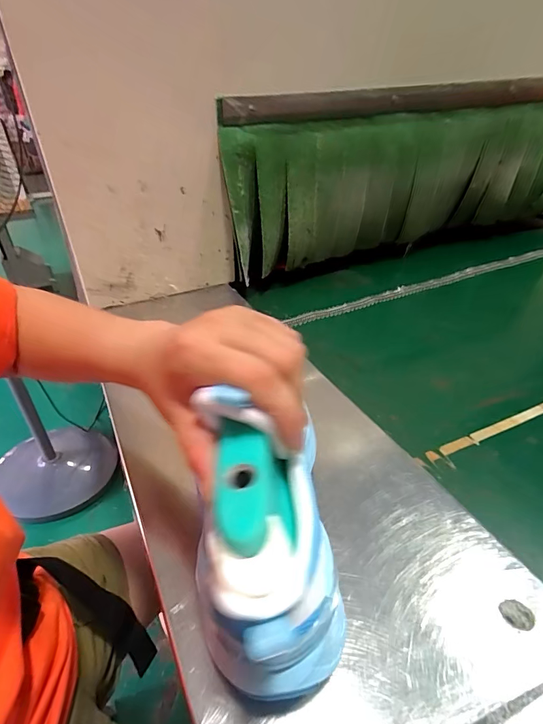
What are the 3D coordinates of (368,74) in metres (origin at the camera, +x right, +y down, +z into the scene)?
(0.122, -0.369, 0.608)

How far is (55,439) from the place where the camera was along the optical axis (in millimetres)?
1359

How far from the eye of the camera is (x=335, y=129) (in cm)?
65.4

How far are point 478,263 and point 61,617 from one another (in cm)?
86.9

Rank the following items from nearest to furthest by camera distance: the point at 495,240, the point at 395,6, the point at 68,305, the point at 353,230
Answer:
1. the point at 68,305
2. the point at 395,6
3. the point at 353,230
4. the point at 495,240

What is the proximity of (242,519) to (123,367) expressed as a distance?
0.486 feet

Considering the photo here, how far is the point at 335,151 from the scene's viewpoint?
0.661 metres

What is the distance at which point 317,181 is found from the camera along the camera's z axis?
659 mm

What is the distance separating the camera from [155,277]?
0.623m

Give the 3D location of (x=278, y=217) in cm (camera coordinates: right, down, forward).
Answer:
(0.4, -21.5, 66.9)

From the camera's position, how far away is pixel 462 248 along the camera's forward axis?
895 mm

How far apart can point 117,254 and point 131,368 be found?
38.8cm

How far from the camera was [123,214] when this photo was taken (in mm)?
572

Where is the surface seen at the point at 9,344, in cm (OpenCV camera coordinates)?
(-20.6, -1.1, 30.3)

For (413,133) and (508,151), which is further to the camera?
(508,151)

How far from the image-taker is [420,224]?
2.751ft

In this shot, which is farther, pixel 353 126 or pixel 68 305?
pixel 353 126

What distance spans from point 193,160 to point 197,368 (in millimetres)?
461

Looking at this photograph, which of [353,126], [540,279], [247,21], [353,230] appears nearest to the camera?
[247,21]

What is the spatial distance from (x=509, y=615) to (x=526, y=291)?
69.7 centimetres

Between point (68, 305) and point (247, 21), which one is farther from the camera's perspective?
point (247, 21)

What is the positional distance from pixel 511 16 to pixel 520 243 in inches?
14.24

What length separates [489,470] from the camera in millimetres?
388
